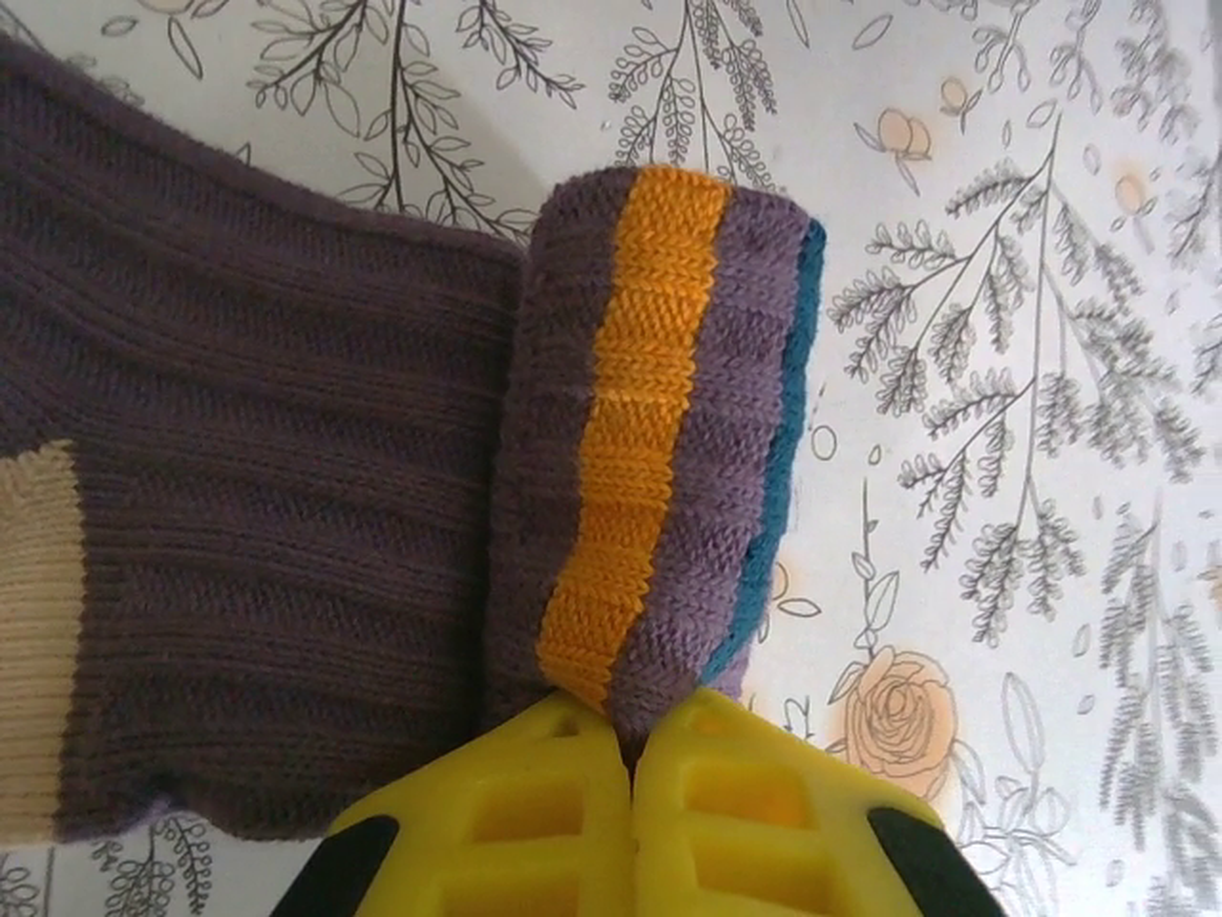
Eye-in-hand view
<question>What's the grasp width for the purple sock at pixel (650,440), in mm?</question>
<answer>About 33 mm, judging by the image.</answer>
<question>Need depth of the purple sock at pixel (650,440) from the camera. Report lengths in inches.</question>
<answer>3.1 in.</answer>
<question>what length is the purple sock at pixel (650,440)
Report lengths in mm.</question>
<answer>58 mm or so.</answer>
